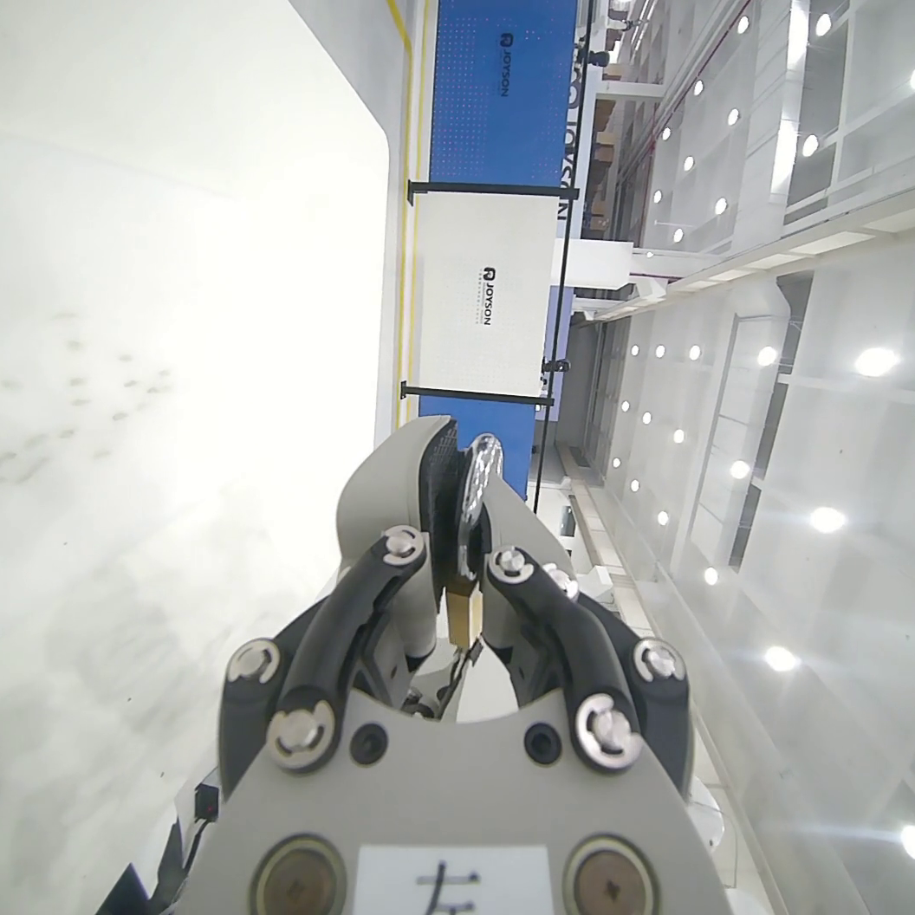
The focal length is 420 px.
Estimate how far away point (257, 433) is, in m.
0.349
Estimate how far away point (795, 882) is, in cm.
332.2
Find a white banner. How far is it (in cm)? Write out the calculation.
Pixel: (483, 281)
Endpoints: (478, 390), (486, 194)
Span in the image = sqrt((486 - 478)^2 + (390 - 194)^2) = 196 px
True span: about 147.4 cm
Depth = focal length * true span / span in the image = 420 * 147.4 / 196 = 315.9 cm
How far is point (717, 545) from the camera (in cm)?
484.9
